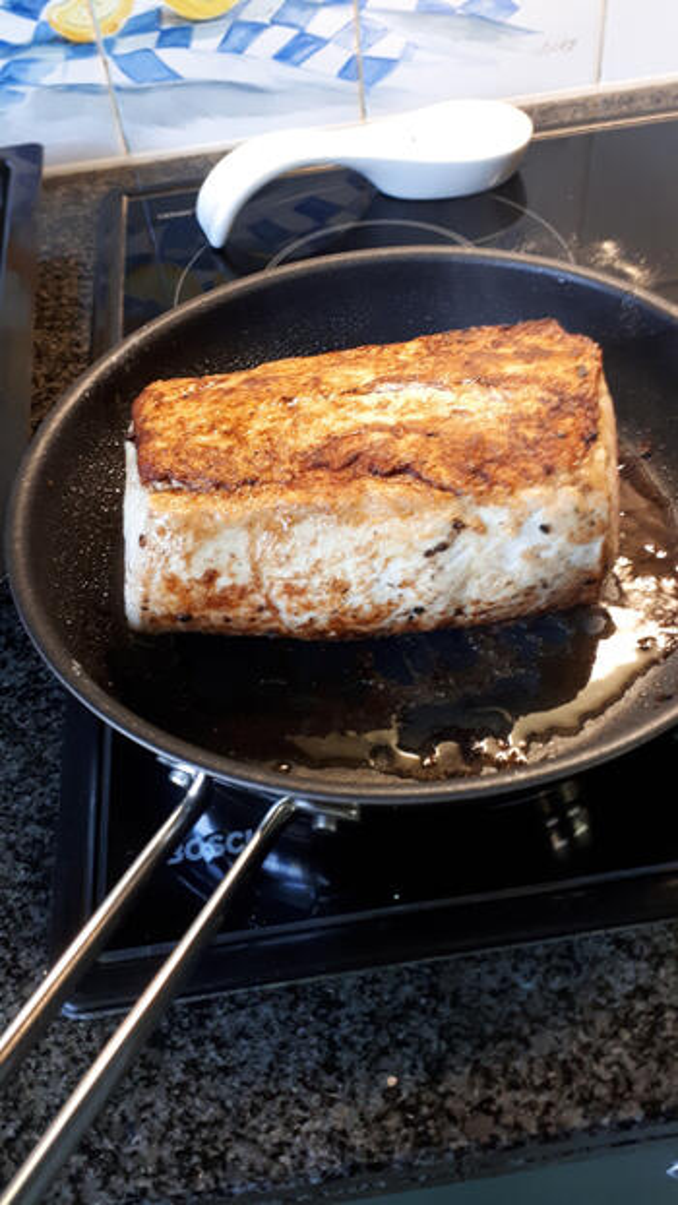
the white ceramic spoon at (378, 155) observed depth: 78cm
